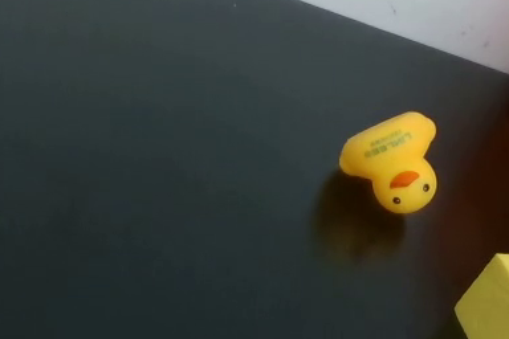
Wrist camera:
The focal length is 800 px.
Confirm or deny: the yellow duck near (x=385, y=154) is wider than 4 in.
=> no
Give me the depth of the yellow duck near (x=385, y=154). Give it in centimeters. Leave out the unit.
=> 38.6
